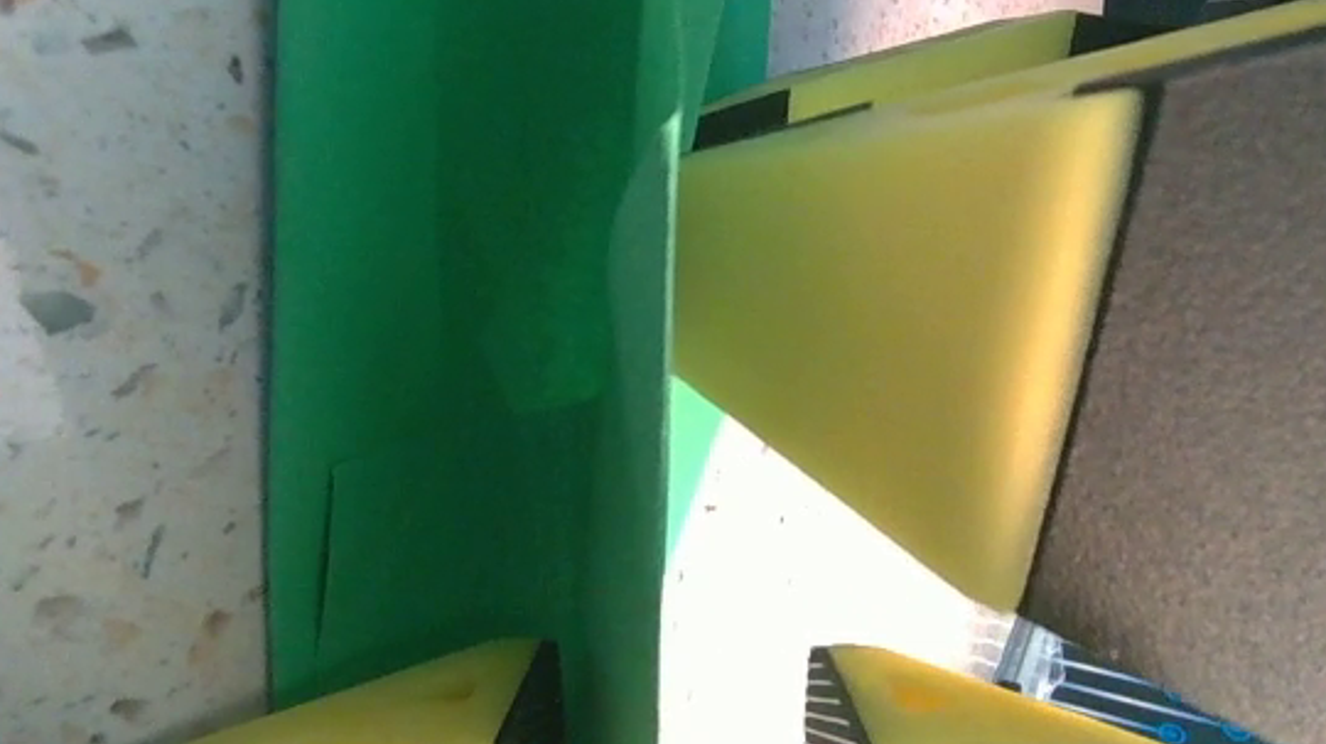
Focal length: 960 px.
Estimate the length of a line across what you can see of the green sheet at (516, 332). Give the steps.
Actual size ≈ 3.1 cm
Endpoints: (273, 324), (666, 338)
Size in pixels = √((666 − 273)² + (338 − 324)²) = 393 px
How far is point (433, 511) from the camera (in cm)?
9.1
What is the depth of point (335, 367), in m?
0.079
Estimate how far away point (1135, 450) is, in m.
0.062
